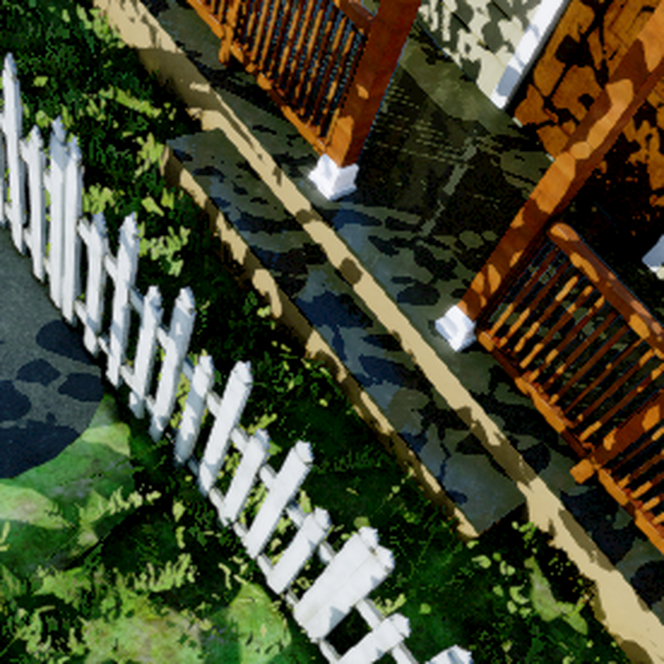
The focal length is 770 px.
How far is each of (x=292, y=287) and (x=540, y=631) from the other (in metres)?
2.36

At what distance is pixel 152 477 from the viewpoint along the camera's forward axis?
155 inches

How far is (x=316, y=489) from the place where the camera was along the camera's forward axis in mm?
3984

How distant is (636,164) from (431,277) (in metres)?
1.75

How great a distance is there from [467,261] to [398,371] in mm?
902

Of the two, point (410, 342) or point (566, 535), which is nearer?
point (566, 535)

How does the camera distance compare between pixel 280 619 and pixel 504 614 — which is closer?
pixel 280 619

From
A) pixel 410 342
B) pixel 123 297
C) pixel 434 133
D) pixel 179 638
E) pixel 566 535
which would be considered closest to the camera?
pixel 179 638

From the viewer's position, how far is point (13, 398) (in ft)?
13.1

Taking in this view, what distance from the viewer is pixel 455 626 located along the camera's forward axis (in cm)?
373

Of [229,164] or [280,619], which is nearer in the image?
[280,619]

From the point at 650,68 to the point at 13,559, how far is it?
3.39m

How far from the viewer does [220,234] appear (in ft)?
15.9

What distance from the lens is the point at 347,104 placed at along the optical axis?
4487 millimetres

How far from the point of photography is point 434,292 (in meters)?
4.61

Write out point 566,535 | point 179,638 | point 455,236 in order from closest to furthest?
point 179,638 < point 566,535 < point 455,236

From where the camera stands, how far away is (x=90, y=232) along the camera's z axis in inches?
148

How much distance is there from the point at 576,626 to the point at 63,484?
9.18 feet

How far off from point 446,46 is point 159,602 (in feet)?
15.1

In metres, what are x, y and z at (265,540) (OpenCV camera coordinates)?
(-0.31, 0.98, 3.45)

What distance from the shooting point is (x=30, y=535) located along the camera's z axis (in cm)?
356

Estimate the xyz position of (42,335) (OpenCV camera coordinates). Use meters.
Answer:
(-1.58, 0.05, 4.26)

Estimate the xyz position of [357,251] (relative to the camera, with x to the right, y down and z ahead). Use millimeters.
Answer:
(144, -417, 4616)
